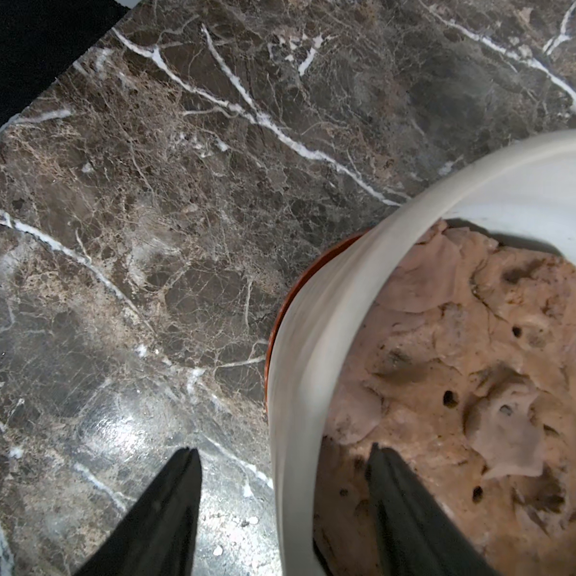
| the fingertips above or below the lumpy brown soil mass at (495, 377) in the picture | below |
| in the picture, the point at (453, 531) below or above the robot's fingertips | below |
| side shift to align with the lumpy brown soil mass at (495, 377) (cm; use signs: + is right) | 10 |
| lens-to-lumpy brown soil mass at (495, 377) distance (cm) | 15 |
